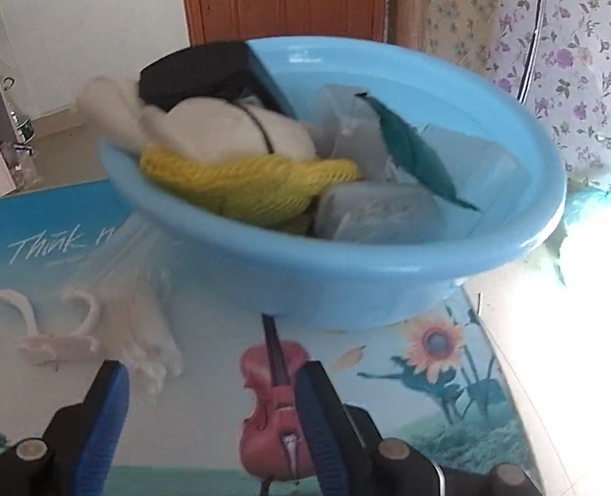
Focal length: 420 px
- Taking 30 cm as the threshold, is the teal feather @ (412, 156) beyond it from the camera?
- No
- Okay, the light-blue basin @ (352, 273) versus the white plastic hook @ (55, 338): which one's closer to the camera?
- The light-blue basin
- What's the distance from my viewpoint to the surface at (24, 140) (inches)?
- About 48.6 in
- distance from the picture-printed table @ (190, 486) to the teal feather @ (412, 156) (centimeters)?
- About 16.9 cm
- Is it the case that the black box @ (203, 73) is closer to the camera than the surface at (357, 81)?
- Yes
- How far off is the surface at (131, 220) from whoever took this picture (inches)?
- About 10.9 in
